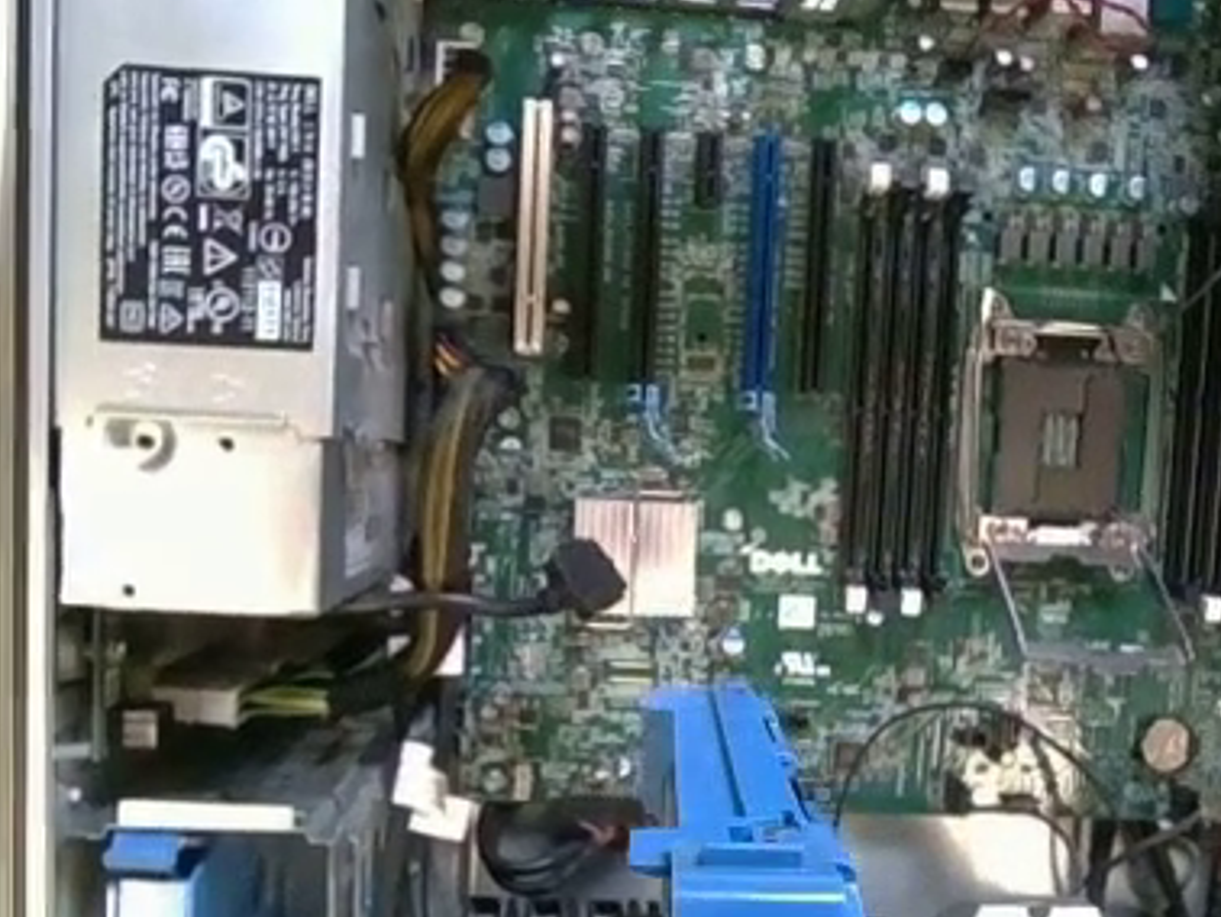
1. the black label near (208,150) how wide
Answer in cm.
5 cm.
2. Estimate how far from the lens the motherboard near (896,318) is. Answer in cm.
46 cm.
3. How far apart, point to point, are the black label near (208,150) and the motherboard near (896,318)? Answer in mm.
253 mm.
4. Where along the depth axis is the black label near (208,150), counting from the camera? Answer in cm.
30 cm.
